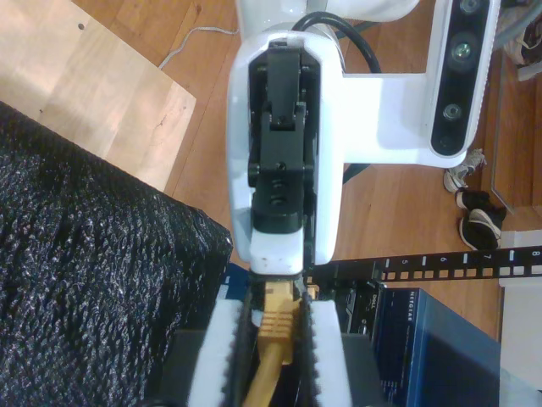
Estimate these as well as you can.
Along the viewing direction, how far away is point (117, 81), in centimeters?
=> 64.9 centimeters
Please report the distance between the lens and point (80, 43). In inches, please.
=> 24.2 inches
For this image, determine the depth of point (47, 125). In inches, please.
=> 22.7 inches
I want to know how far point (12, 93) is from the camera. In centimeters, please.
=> 54.8 centimeters
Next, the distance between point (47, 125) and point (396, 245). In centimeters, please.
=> 191.6 centimeters
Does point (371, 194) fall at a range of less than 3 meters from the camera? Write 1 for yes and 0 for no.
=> 1
